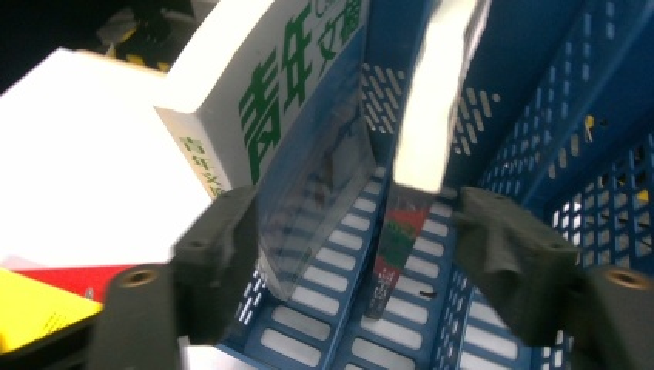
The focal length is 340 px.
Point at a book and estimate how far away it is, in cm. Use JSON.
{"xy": [457, 20], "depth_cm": 15.5}
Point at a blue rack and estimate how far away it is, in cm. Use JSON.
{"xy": [552, 145], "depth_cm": 17.6}
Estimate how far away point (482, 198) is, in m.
0.09
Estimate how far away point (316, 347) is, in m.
0.31
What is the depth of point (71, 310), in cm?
30.8
